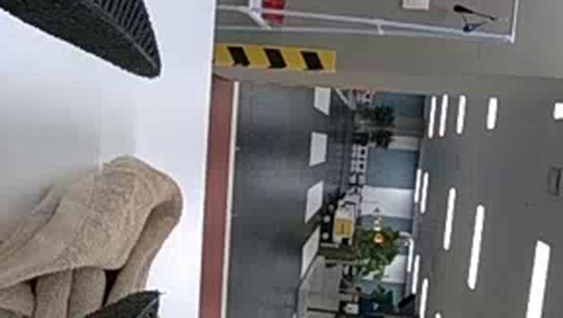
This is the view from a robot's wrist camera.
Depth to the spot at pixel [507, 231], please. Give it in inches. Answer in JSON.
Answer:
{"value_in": 188.0}
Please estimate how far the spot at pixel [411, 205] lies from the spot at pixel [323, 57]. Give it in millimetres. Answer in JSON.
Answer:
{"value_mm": 10163}
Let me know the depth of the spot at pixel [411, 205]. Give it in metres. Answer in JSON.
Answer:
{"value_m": 11.502}
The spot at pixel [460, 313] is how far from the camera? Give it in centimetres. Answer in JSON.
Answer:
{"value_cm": 661.4}
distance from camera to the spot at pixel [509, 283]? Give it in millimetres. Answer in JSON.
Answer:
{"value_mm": 4518}
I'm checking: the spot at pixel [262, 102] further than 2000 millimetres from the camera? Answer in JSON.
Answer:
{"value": true}
